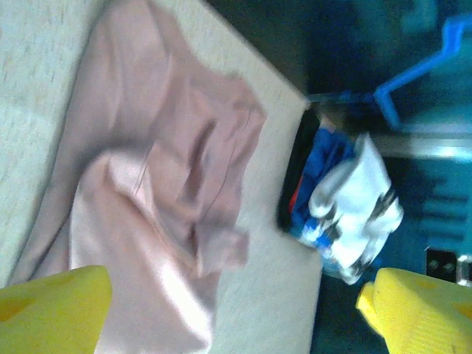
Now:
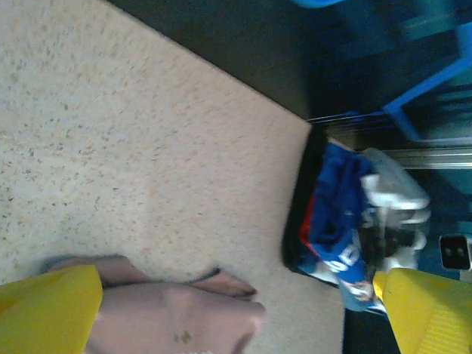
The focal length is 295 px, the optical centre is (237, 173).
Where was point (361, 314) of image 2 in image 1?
[335, 279]
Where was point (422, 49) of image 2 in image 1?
[412, 39]
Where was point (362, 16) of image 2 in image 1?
[370, 4]
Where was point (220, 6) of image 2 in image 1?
out of view
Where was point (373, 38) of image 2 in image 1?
[375, 25]
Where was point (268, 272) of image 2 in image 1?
[263, 224]
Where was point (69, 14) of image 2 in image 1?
out of view
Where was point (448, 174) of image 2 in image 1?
[420, 162]
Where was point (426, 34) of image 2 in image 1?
[416, 26]
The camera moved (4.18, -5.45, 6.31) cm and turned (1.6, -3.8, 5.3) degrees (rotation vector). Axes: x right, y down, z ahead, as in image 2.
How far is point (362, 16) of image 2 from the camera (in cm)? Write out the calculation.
Same point in image 1: (370, 4)
Lens distortion: small
With the camera's turn undone = (370, 4) rotated by (-1.6, 3.8, -5.3) degrees = (376, -3)
Parallax in y = -3 - 16 = -19 px
Pixels from centre = -3 - 173 = -176 px
Depth = (focal length * move down - pixels from centre * move ahead) / parallax = (295 * (-5.45) - (-176) * 6.31) / (-19) = (-1607.75 - (-1110.56)) / (-19) = -497.19 / (-19) = 26.2 cm
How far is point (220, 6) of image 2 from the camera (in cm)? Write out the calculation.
Same point in image 1: out of view, so can't triangulate
Depth by eye: about 25.9 cm
